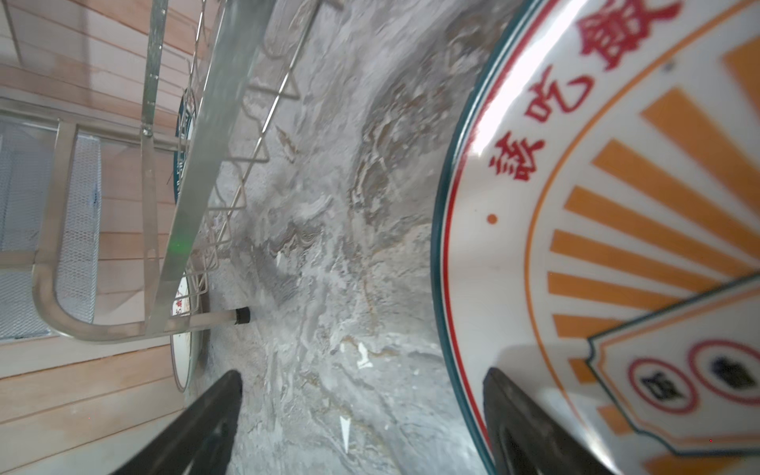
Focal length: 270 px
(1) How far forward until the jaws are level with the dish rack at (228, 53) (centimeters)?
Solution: 3.4
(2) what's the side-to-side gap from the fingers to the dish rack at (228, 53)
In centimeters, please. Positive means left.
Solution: +4.3
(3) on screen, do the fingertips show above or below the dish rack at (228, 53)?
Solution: below
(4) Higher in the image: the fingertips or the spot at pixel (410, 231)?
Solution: the spot at pixel (410, 231)
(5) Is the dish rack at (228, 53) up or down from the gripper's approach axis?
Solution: up
